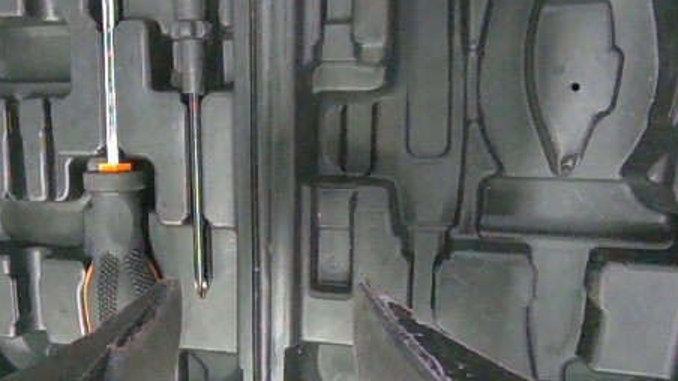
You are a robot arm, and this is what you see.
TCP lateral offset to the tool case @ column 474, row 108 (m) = 0.07 to the right
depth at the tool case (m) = 0.21
